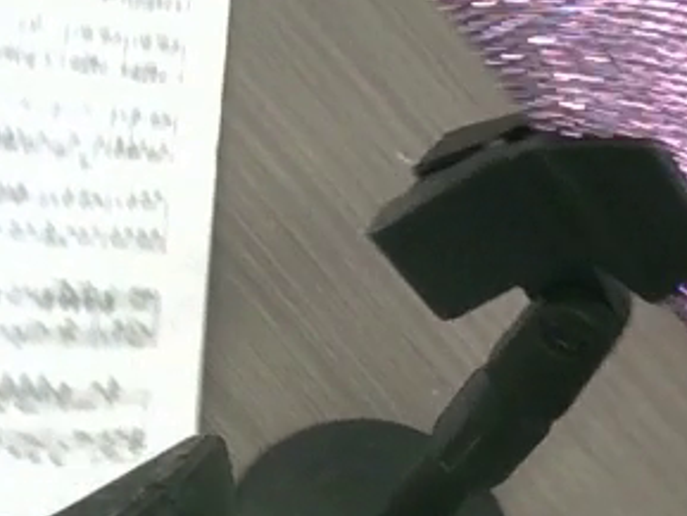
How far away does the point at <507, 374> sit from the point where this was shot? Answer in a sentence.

The depth of the point at <507, 374> is 9.1 in.

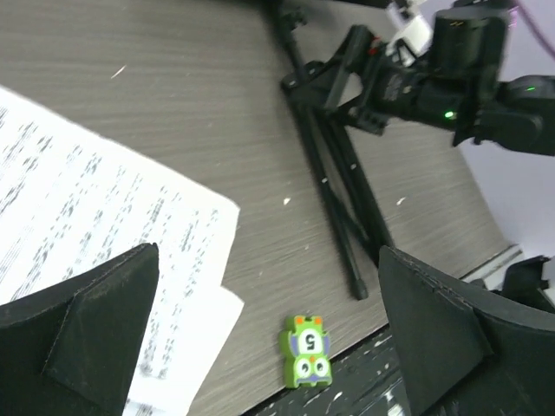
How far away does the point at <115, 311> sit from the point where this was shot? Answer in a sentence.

The depth of the point at <115, 311> is 4.3 in.

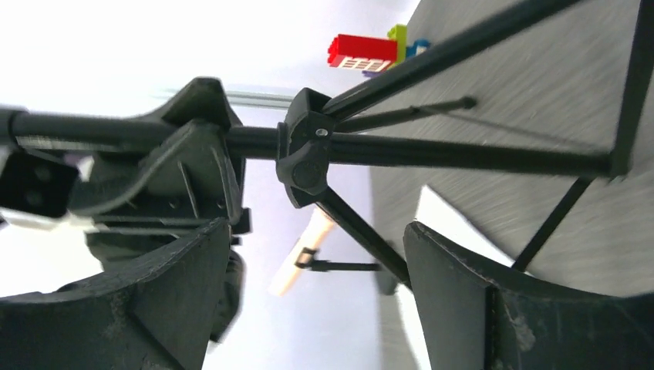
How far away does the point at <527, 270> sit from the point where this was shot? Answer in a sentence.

The depth of the point at <527, 270> is 12.8 in.

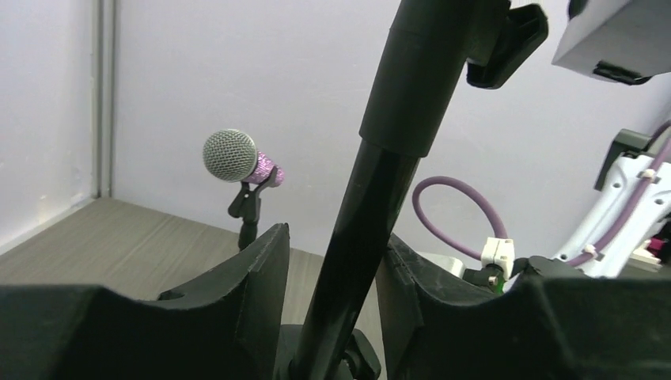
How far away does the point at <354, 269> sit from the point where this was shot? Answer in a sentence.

The depth of the point at <354, 269> is 4.5 in.

